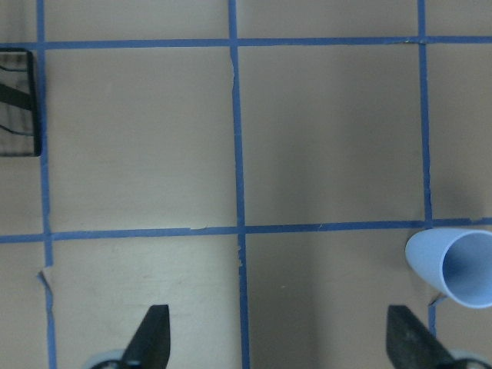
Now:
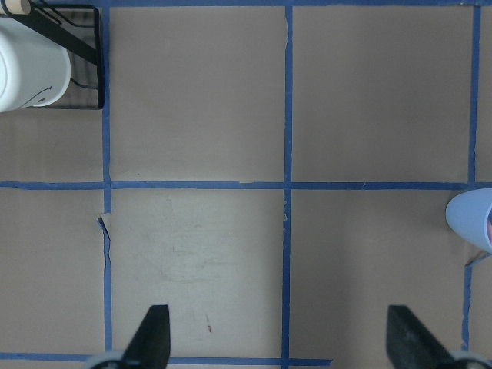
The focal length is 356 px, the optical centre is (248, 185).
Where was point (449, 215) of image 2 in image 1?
[408, 254]
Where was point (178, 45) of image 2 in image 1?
[120, 87]
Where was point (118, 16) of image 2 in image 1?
[55, 59]
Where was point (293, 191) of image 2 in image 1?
[247, 235]
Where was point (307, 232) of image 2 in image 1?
[264, 278]
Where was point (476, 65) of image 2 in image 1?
[427, 100]
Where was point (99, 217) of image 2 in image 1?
[40, 272]
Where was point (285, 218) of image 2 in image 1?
[240, 264]
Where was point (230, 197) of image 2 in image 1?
[181, 245]
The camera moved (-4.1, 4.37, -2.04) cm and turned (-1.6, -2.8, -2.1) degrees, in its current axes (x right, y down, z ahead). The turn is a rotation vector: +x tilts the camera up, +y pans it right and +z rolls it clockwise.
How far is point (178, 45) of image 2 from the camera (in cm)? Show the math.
Same point in image 1: (120, 87)
Lens distortion: small
Without the rotation = (120, 87) rotated by (1.6, 2.8, 2.1) degrees = (142, 74)
Shift in x = 142 - 178 = -36 px
Pixels from centre = 142 - 248 = -106 px
Depth = (focal length * move right - pixels from centre * move ahead) / shift = (356 * (-4.1) - (-106) * (-2.04)) / (-36) = (-1459.6 - 216.24) / (-36) = -1675.84 / (-36) = 46.6 cm
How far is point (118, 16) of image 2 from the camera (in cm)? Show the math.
Same point in image 1: (55, 59)
Lens distortion: small
Without the rotation = (55, 59) rotated by (1.6, 2.8, 2.1) degrees = (80, 44)
Shift in x = 80 - 118 = -38 px
Pixels from centre = 80 - 248 = -168 px
Depth = (focal length * move right - pixels from centre * move ahead) / shift = (356 * (-4.1) - (-168) * (-2.04)) / (-38) = (-1459.6 - 342.72) / (-38) = -1802.32 / (-38) = 47.4 cm
